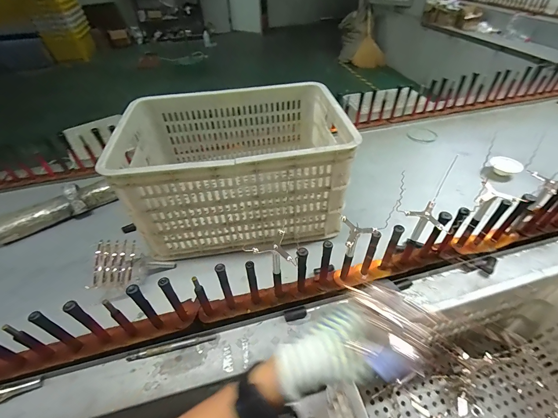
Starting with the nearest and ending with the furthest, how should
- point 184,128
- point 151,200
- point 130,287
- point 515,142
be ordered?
point 130,287, point 151,200, point 184,128, point 515,142

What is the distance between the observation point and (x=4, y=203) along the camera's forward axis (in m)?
1.08

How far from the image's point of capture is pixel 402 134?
1.11 metres

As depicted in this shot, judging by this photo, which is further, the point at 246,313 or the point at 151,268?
the point at 151,268

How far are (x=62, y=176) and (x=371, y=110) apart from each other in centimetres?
124.8

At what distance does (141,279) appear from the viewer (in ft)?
2.31

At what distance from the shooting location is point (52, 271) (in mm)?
784

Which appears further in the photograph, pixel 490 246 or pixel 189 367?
pixel 490 246

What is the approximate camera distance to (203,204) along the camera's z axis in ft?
2.08

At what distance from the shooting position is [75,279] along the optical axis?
776mm

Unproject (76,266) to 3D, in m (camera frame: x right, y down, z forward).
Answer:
(-0.567, 0.162, 0.784)

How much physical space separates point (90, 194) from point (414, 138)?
1.18 metres

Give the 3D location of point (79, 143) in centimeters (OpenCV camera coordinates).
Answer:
(-80.6, -26.3, 113.0)

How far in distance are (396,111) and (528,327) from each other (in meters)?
0.86

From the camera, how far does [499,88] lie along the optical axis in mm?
1212

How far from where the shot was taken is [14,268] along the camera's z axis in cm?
77.1

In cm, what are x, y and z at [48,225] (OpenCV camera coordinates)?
(-72.1, 5.3, 87.6)

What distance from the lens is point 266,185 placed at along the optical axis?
0.61m

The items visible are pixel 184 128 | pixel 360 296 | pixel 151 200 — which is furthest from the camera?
pixel 184 128

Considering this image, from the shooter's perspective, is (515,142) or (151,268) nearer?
(151,268)

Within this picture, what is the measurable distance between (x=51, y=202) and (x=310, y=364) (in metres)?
0.98

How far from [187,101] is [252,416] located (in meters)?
0.78

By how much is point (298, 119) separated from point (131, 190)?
0.53 metres
